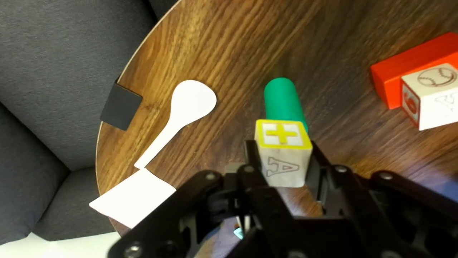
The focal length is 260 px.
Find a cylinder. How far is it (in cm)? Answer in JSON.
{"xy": [282, 100], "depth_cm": 20.0}
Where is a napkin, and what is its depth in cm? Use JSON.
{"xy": [134, 198], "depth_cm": 34.7}
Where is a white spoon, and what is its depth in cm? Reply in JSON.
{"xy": [191, 101], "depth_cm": 23.7}
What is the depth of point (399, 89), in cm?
19.7
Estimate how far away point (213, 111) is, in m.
0.254
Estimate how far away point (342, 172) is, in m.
0.123
